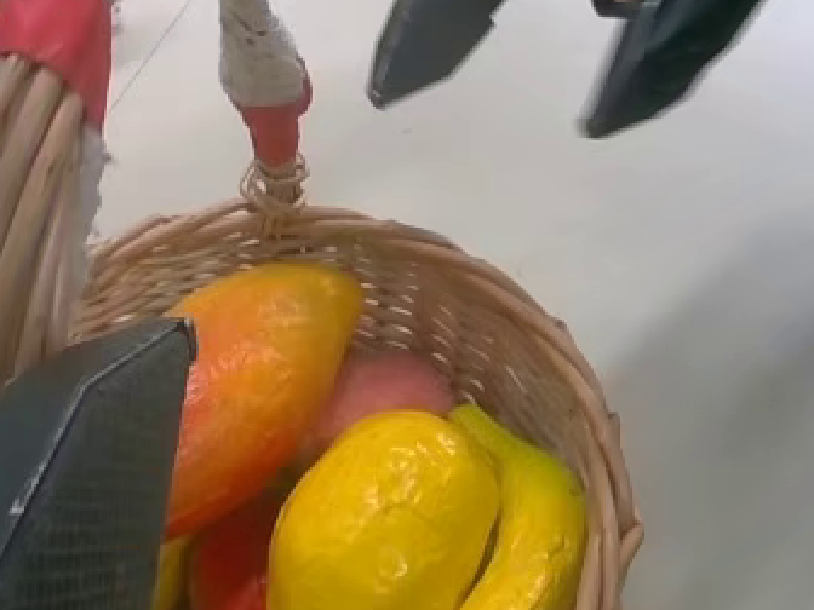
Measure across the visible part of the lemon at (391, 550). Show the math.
Actual size ≈ 5.1 cm
Edges: (288, 499), (468, 589)
Apparent size = √((468 − 288)² + (589 − 499)²) = 201 px
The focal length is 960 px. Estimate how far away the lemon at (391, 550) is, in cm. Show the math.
Depth = focal length × actual size / apparent size = 960 × 5.1 / 201 = 24.4 cm
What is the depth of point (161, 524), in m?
0.090
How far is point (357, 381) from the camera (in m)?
0.299
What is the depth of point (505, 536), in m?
0.247
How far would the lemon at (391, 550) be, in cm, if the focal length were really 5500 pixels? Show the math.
Depth = focal length × actual size / apparent size = 5500 × 5.1 / 201 = 139.6 cm
